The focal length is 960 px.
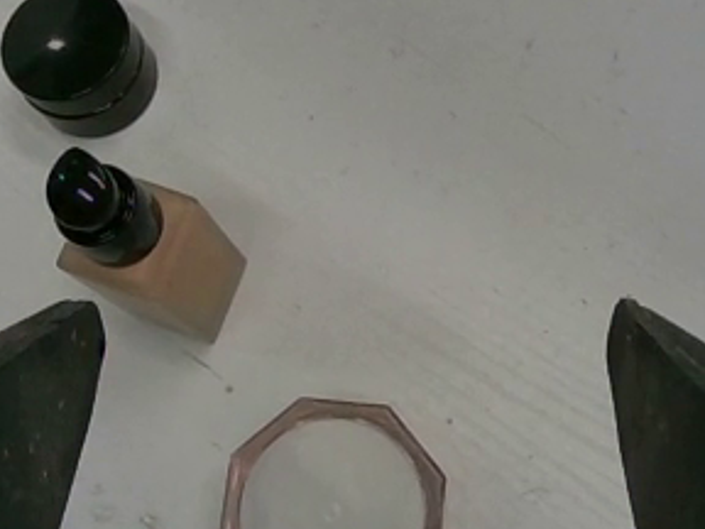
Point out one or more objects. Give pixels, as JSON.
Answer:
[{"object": "clear jar", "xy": [334, 515]}]

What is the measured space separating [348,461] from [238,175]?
11.2 cm

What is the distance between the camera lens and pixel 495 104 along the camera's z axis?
33.4 centimetres

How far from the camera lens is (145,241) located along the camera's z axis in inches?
10.08

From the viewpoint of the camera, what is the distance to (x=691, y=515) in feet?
0.364

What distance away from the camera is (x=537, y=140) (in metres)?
0.328

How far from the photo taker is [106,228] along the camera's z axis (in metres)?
0.244

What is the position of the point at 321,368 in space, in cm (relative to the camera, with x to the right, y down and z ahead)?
(-1.0, 3.4, 31.7)

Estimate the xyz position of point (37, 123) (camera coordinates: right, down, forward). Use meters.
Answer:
(-0.115, -0.052, 0.354)

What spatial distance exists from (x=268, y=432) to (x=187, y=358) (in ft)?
0.165

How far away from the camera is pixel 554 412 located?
0.304m

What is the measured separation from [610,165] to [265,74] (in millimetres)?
127

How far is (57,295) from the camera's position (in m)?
0.335

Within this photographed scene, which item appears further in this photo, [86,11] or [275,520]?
[86,11]

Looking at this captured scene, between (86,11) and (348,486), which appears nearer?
(348,486)

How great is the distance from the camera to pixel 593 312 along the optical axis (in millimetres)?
311

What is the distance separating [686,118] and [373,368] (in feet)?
0.450
